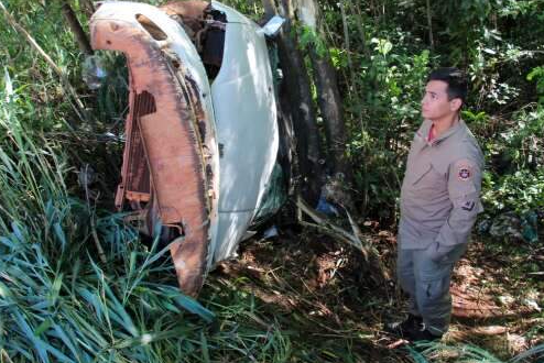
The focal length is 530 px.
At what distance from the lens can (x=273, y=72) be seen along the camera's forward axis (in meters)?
3.37

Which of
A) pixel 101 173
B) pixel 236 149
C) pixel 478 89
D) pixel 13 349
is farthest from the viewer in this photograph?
pixel 478 89

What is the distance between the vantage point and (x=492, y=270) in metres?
3.73

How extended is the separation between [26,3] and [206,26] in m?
2.03

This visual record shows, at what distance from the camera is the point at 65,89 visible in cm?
360

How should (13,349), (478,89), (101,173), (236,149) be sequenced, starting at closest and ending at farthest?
(13,349), (236,149), (101,173), (478,89)

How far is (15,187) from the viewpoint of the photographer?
9.51ft

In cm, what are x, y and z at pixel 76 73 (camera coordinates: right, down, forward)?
(-156, -86, 411)

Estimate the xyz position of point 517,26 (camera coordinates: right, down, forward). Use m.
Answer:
(2.26, -1.43, 4.88)

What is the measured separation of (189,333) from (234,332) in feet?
0.67

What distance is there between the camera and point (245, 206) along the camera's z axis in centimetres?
278

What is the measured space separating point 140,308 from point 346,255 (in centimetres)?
144

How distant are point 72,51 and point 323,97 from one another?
7.30ft

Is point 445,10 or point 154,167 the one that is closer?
point 154,167

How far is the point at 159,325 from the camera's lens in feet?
7.77

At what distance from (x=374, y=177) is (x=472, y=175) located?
130 centimetres

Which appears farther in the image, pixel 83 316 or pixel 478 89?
pixel 478 89

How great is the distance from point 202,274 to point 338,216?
4.26 ft

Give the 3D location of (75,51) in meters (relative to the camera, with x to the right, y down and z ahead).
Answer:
(-1.65, -1.09, 4.31)

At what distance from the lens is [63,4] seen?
3.98 metres

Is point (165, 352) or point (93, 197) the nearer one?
point (165, 352)

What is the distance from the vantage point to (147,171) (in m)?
2.69

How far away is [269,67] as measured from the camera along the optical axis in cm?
312
